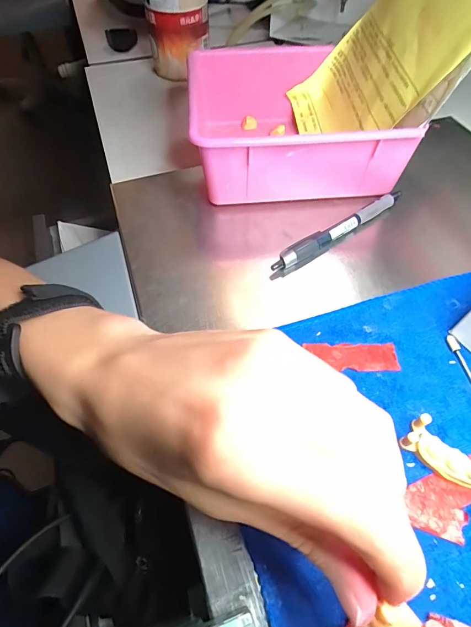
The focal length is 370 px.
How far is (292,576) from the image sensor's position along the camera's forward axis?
17.6 centimetres

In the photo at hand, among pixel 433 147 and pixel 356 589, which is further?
pixel 433 147

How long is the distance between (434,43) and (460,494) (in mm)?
283

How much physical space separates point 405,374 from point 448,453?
0.051 m

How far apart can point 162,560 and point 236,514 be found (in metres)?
0.188

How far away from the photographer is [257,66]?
1.141 feet

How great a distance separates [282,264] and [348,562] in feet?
0.630

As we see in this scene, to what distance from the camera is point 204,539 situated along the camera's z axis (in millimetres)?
186

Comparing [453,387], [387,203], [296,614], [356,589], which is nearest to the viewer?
[356,589]

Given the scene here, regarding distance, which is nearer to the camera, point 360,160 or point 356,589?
point 356,589

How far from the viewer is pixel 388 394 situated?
0.729ft

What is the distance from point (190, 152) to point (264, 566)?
0.344m

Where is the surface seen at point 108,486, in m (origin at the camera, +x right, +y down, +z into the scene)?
(-0.096, 0.132, 0.278)

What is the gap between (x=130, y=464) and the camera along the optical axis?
0.465 ft

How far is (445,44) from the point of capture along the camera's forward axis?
23.7cm

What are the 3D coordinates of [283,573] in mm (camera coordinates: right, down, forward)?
(23, 126, 177)

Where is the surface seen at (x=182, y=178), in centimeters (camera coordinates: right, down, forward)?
(-4.9, -12.6, 34.0)

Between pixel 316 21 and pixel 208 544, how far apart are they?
62.0cm

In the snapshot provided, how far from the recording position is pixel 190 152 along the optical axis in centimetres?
36.3

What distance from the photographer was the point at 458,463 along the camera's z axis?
19.0cm

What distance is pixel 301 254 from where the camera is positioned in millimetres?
274

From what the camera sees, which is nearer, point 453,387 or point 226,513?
point 226,513

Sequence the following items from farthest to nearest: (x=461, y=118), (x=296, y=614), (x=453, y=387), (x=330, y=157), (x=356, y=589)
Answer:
(x=461, y=118) > (x=330, y=157) > (x=453, y=387) > (x=296, y=614) > (x=356, y=589)
